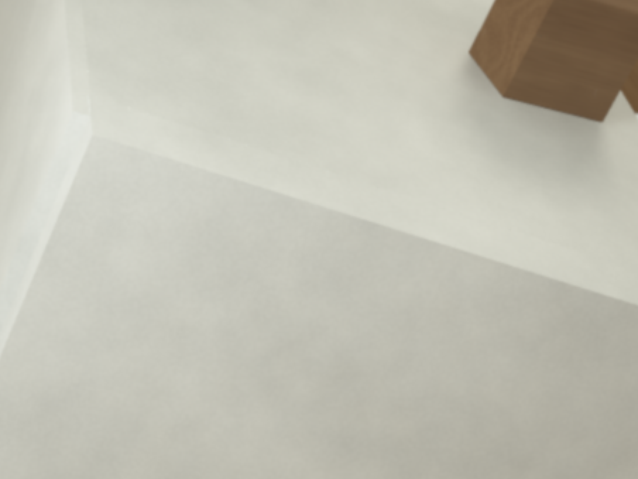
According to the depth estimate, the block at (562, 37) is 47.8 cm from the camera.
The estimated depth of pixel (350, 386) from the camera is 40.8 cm.
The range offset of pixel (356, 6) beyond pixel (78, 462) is 8.7 cm.
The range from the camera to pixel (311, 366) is 40.4 cm.
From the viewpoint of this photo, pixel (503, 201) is 42.7 cm away.
